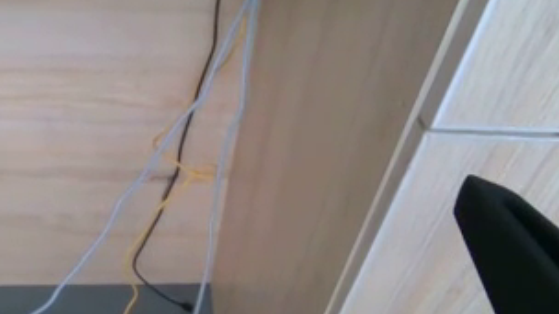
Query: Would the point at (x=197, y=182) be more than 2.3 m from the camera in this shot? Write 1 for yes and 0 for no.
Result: 0
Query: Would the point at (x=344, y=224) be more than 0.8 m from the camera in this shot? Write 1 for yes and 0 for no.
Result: 0
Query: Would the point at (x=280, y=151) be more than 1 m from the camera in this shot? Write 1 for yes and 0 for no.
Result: 0
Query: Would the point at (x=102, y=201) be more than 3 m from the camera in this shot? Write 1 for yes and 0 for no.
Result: 0
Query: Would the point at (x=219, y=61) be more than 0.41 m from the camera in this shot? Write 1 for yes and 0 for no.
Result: 1
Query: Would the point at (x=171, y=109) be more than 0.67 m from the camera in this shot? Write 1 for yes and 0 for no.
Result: 1
